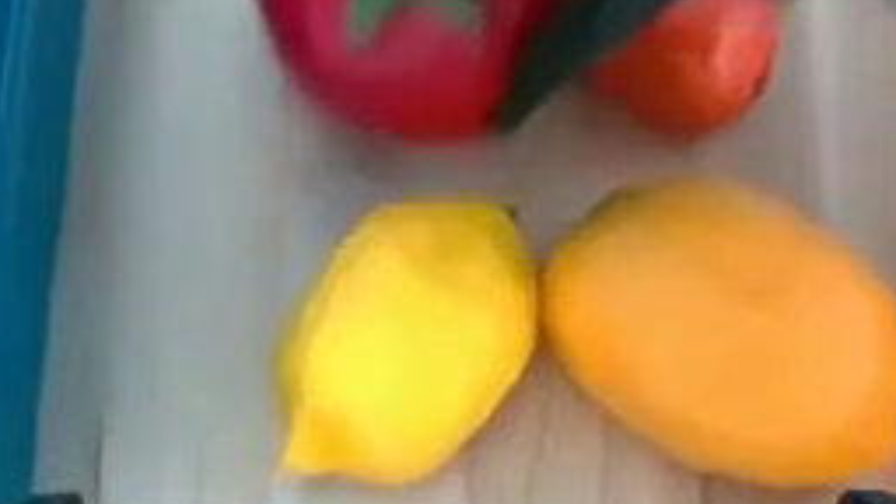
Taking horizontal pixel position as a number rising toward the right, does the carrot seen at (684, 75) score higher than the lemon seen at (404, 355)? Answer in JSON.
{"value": "yes"}

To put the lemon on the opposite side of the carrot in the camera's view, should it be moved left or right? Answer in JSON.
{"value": "right"}

